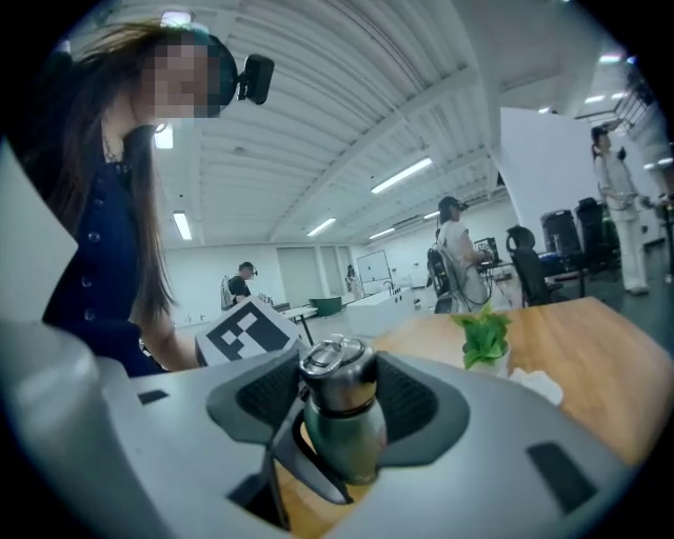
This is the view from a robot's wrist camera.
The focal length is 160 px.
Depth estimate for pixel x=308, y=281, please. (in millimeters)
Looks like 4920mm.

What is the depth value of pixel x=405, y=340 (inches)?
I'd say 24.7in.

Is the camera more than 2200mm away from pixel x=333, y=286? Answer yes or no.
yes

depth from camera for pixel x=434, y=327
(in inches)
The depth is 26.2in.

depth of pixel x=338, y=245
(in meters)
Around 5.187m.

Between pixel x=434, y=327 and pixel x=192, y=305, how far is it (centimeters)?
Approximately 480.5cm.

